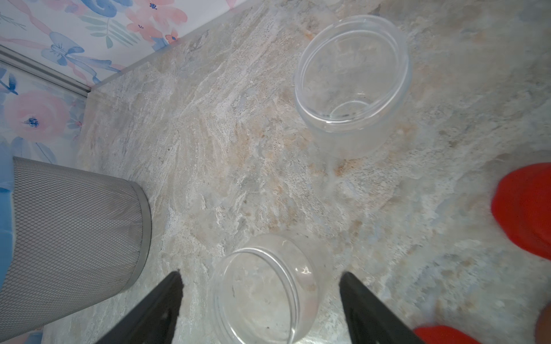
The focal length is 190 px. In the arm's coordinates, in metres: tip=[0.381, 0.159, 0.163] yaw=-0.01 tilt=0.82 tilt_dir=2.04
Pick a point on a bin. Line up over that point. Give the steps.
Bin: at (74, 226)
Where the gripper would land: (285, 270)
Error right in the image ≈ -0.310 m
Error up in the image ≈ 0.021 m
Image right, in the arm's axes = (cos(yaw), sin(yaw)) = (cos(-0.01), sin(-0.01)) = (1.000, -0.010)
Image up, in the arm's axes = (-sin(yaw), cos(yaw)) = (0.010, 1.000)
Move = error right × image right + error up × image up = -0.310 × (1.000, -0.010) + 0.021 × (0.010, 1.000) = (-0.310, 0.024) m
Target = tip + move = (0.381, 0.159) + (-0.310, 0.024) = (0.071, 0.183) m
Length of the move = √((-0.310)² + 0.024²) = 0.311 m
Lined up before moving (within 0.02 m)? 0.311 ≥ 0.02, so no
